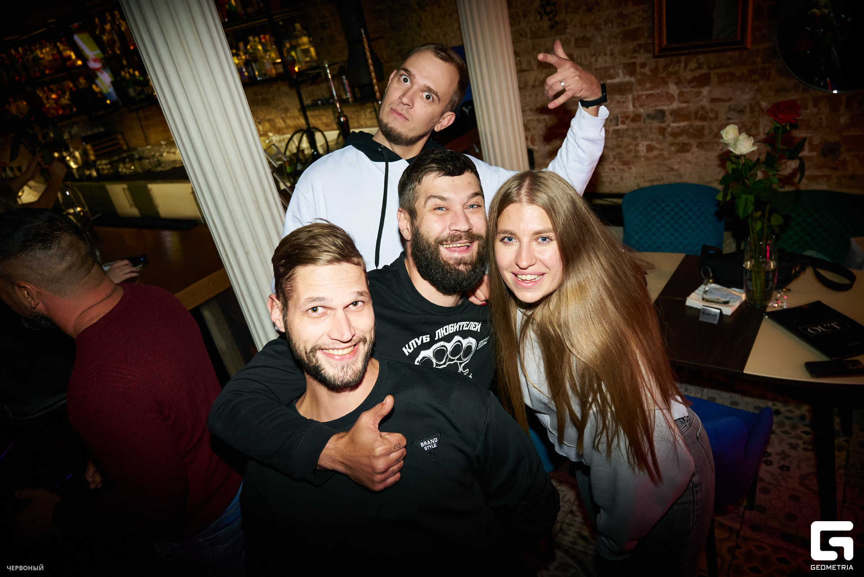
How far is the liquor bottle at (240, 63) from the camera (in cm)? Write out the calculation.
Opposite edges: (235, 50), (245, 82)
True size: about 28.2 cm
Size in pixels = sqrt((245 - 235)^2 + (82 - 50)^2) = 34 px
Focal length: about 580 px
Depth = focal length * true size / size in pixels = 580 * 28.2 / 34 = 481.1 cm
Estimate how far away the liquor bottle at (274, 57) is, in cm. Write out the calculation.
Opposite edges: (266, 35), (280, 74)
True size: about 32.2 cm
Size in pixels = sqrt((280 - 266)^2 + (74 - 35)^2) = 41 px
Depth = focal length * true size / size in pixels = 580 * 32.2 / 41 = 455.5 cm
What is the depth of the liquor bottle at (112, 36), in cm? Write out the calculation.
Opposite edges: (105, 13), (120, 53)
True size: about 40.8 cm
Size in pixels = sqrt((120 - 105)^2 + (53 - 13)^2) = 43 px
Depth = focal length * true size / size in pixels = 580 * 40.8 / 43 = 550.3 cm
